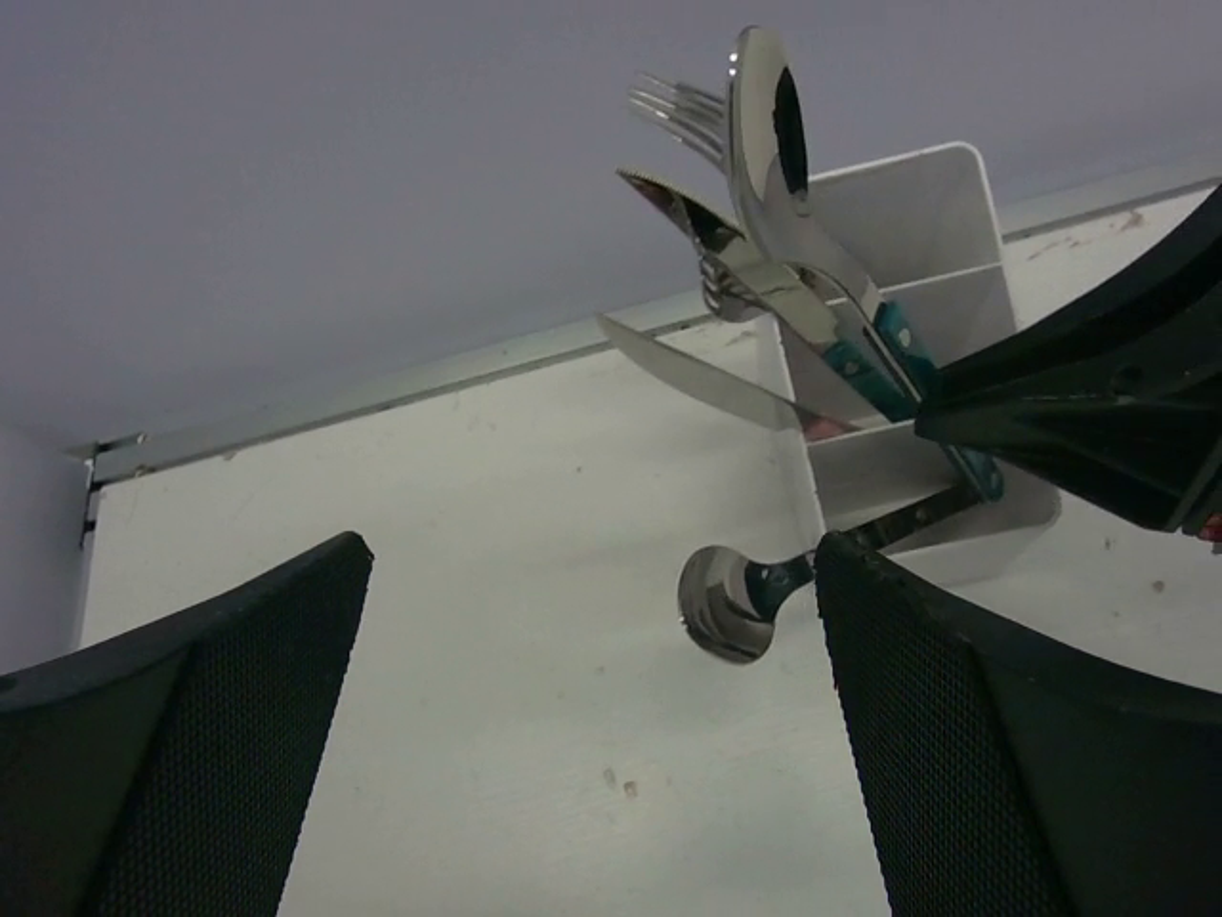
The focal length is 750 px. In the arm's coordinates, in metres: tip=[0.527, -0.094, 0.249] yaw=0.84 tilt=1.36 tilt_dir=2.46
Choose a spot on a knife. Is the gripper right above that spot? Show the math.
Knife: at (694, 377)
Spot straight below the gripper: (699, 754)
Gap right in the picture ≈ 0.020 m
Gap up in the picture ≈ 0.099 m
Picture right, in the arm's axes = (cos(yaw), sin(yaw)) = (cos(0.84), sin(0.84)) = (0.667, 0.745)
Picture up, in the arm's axes = (-sin(yaw), cos(yaw)) = (-0.745, 0.667)
Move = gap right * picture right + gap up * picture up = 0.020 * (0.667, 0.745) + 0.099 * (-0.745, 0.667) = (-0.060, 0.081) m
Target = tip + move = (0.527, -0.094) + (-0.060, 0.081) = (0.467, -0.013) m
Length of the move = sqrt((-0.060)^2 + 0.081^2) = 0.101 m
Lined up (within 0.02 m)? 0.101 >= 0.02, so no
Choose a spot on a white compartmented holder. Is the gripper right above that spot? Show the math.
White compartmented holder: at (913, 214)
Spot straight below the gripper: (699, 754)
Gap right in the picture ≈ 0.117 m
Gap up in the picture ≈ 0.200 m
Picture right, in the arm's axes = (cos(yaw), sin(yaw)) = (cos(0.84), sin(0.84)) = (0.667, 0.745)
Picture up, in the arm's axes = (-sin(yaw), cos(yaw)) = (-0.745, 0.667)
Move = gap right * picture right + gap up * picture up = 0.117 * (0.667, 0.745) + 0.200 * (-0.745, 0.667) = (-0.071, 0.221) m
Target = tip + move = (0.527, -0.094) + (-0.071, 0.221) = (0.456, 0.127) m
Length of the move = sqrt((-0.071)^2 + 0.221^2) = 0.232 m
Lined up (within 0.02 m)? 0.232 >= 0.02, so no
